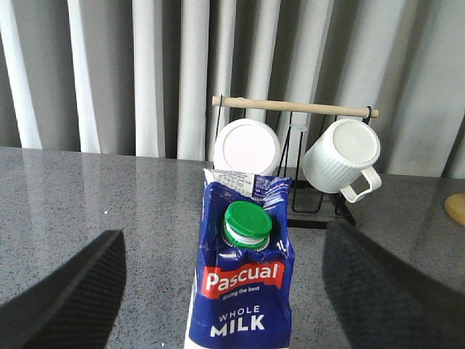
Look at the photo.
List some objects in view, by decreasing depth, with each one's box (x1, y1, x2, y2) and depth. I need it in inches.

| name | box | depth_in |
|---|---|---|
| white mug | [303, 119, 381, 203] | 18.4 |
| white mug | [213, 119, 280, 175] | 18.0 |
| blue milk carton | [185, 172, 294, 349] | 8.7 |

